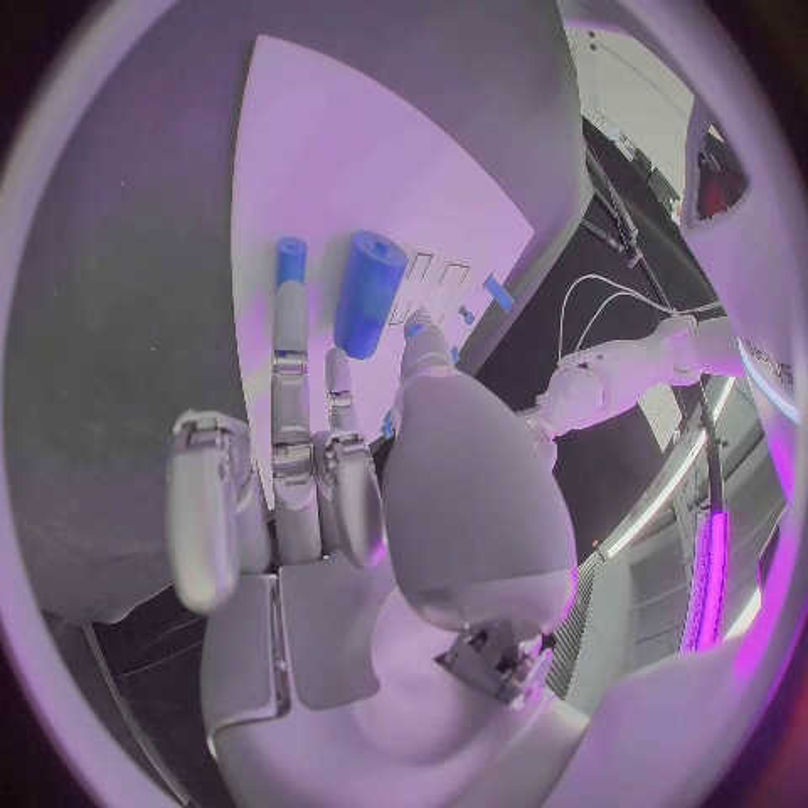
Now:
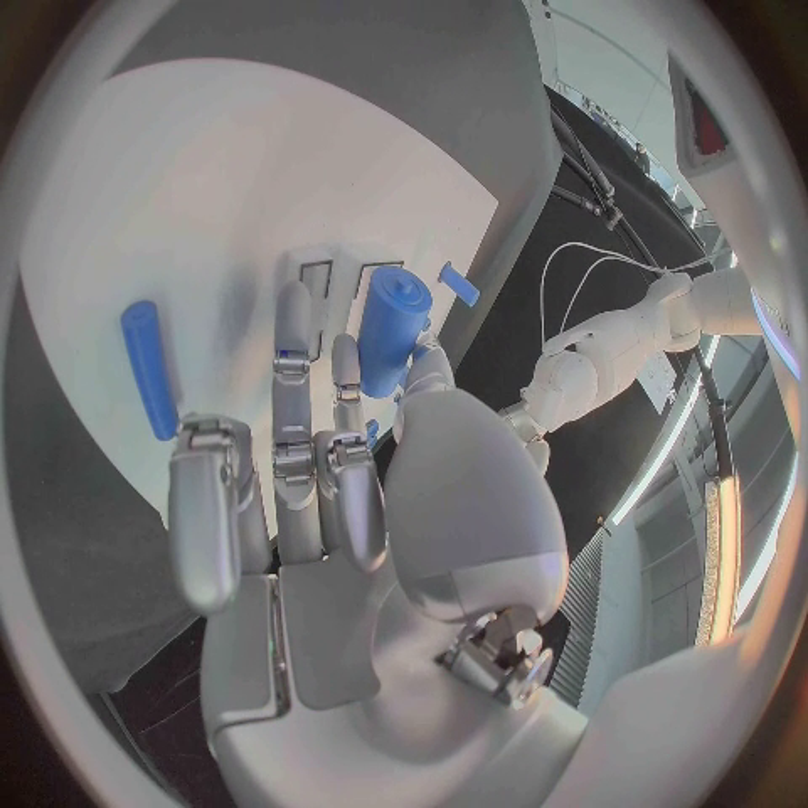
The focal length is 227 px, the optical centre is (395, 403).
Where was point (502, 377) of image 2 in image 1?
[517, 389]
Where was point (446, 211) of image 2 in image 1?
[497, 234]
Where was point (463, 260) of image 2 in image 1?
[502, 274]
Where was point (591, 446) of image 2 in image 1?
[594, 470]
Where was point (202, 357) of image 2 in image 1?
[337, 292]
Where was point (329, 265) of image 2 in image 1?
[430, 257]
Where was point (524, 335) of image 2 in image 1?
[542, 352]
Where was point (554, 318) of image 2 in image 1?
[571, 339]
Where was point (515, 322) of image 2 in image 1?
[535, 339]
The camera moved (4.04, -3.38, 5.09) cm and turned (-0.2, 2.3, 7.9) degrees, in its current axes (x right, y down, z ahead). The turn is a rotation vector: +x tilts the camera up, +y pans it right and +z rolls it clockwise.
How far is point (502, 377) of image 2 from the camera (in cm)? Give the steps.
Match in image 1: (517, 389)
Lens distortion: too large to triangulate
Depth by eye ≈ 74.1 cm
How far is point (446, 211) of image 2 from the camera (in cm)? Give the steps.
Match in image 1: (497, 234)
Lens distortion: too large to triangulate
Depth by eye ≈ 16.7 cm
